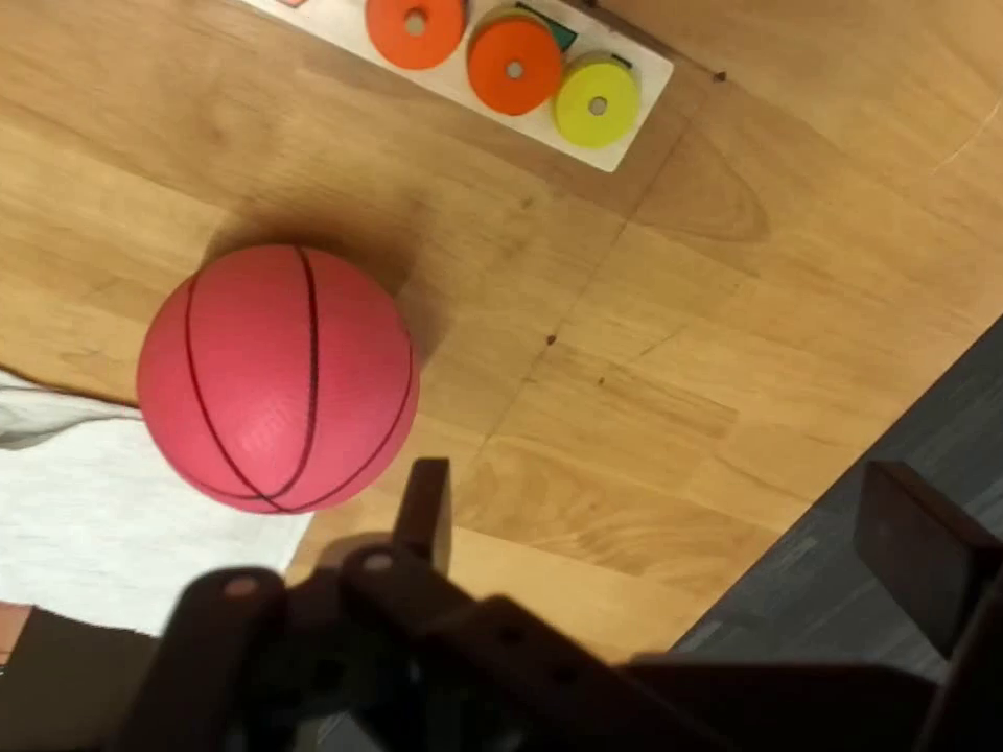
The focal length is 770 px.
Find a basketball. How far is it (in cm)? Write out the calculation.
Pixel: (278, 379)
Edges: (137, 379), (418, 379)
Apparent span = 418 - 137 = 281 px
Real span: about 11.4 cm
Distance = focal length * real span / apparent span = 770 * 11.4 / 281 = 31.2 cm
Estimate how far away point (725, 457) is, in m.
0.486
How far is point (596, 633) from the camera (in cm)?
59.0
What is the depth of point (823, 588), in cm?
212.9
